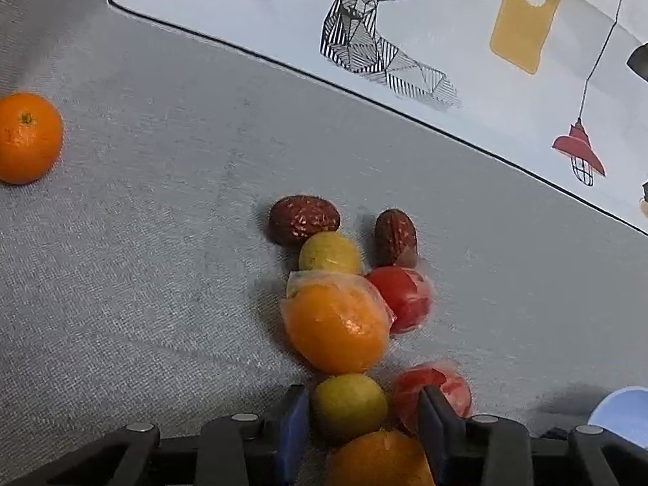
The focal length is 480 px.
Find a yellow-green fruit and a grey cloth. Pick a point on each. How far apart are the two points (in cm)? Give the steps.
Yellow-green fruit: at (325, 253), depth ≈ 19.3 cm
Grey cloth: at (31, 319), depth ≈ 13.6 cm
Difference across the image ≈ 10.2 cm
Depth difference = 19.3 - 13.6 = 5.7 cm
Distance = sqrt(difference across the image^2 + depth difference^2) = sqrt(10.2^2 + 5.7^2) = 11.7 cm
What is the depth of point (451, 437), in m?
0.11
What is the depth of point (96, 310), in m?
0.15
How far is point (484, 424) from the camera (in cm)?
10.5
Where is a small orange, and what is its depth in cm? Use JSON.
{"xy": [20, 136], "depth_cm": 14.3}
